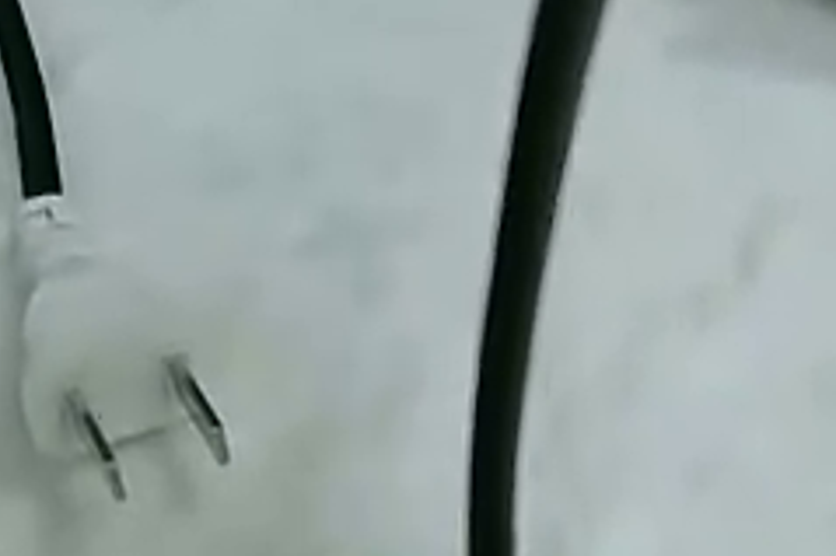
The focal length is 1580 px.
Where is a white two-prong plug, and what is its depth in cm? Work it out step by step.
Pixel: (106, 382)
Edges: (23, 377), (170, 312)
Size in the image = √((170 - 23)² + (377 - 312)²) = 161 px
Actual size ≈ 2.0 cm
Depth = focal length · actual size / size in the image = 1580 · 2.0 / 161 = 19.6 cm
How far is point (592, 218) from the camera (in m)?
0.211
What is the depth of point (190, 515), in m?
0.202
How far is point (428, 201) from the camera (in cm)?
21.7
